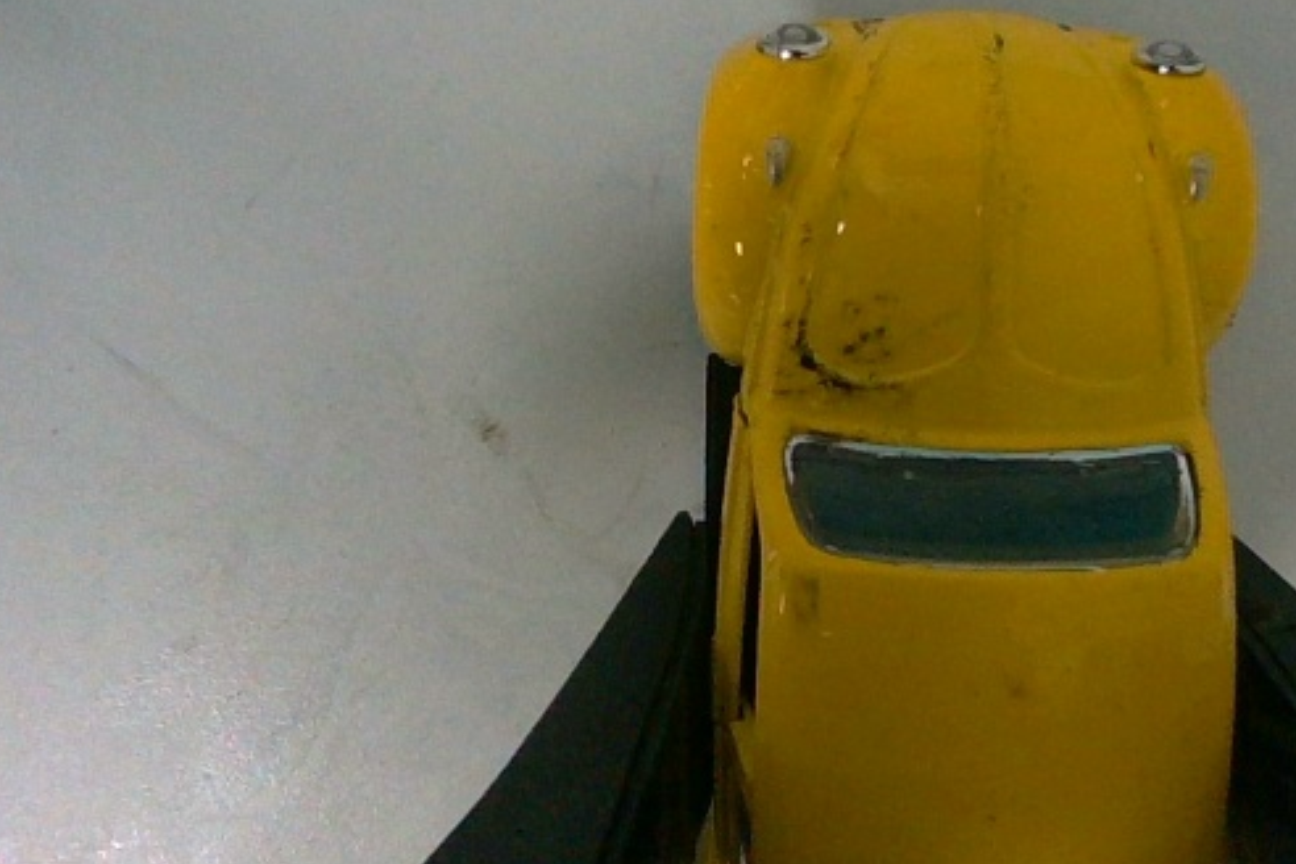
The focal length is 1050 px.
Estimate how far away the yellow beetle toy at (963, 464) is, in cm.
7.7
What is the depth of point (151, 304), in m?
0.10
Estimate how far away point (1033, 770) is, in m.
0.07
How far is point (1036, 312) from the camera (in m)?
0.08
